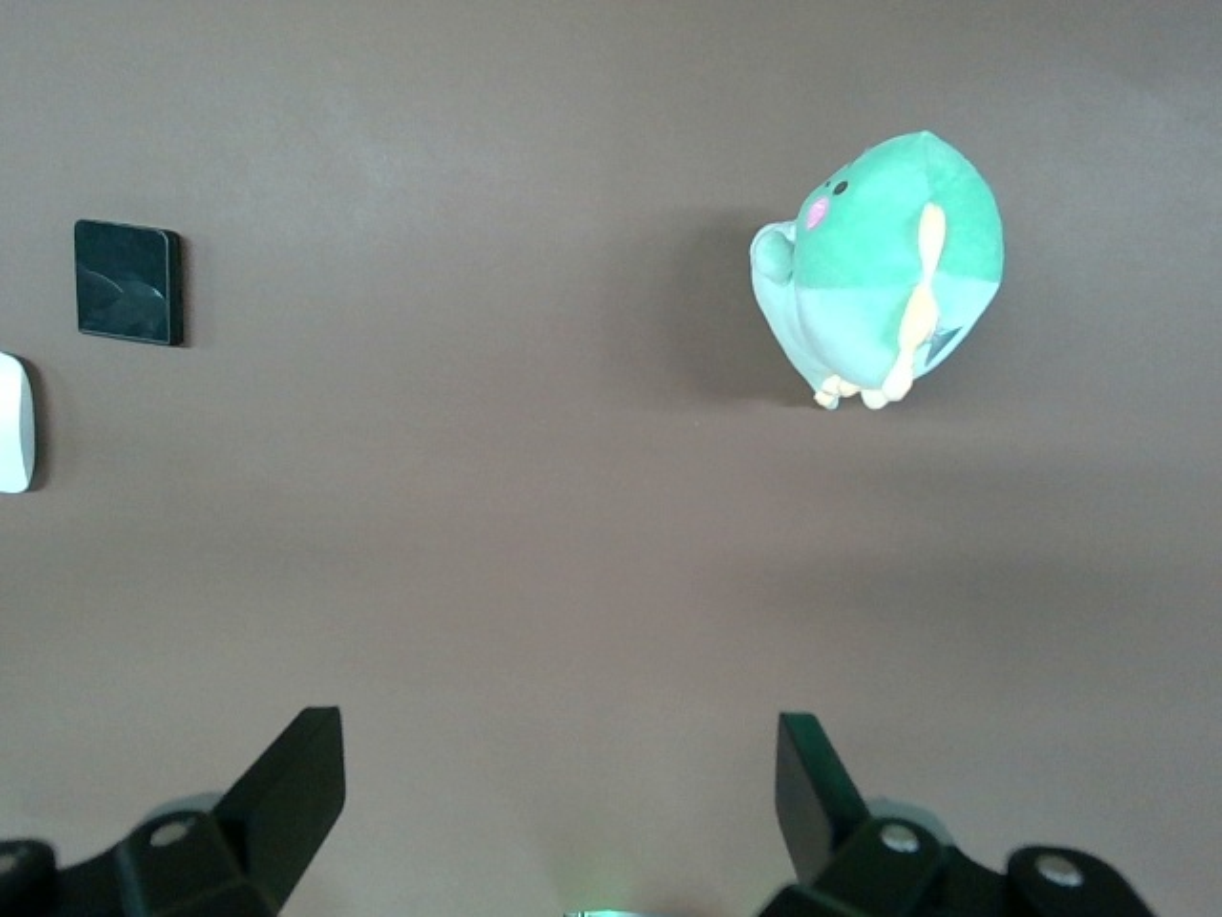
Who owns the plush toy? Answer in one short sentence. I can't tell from the photo who owns it.
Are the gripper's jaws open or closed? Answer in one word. Open
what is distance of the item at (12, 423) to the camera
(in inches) about 22.4 inches
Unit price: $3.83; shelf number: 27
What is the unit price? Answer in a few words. $3.83 per unit
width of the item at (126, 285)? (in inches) about 3.1 inches
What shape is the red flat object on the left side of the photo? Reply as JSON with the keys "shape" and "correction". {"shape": "square with rounded corners", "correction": "The flat object is black, not red."}
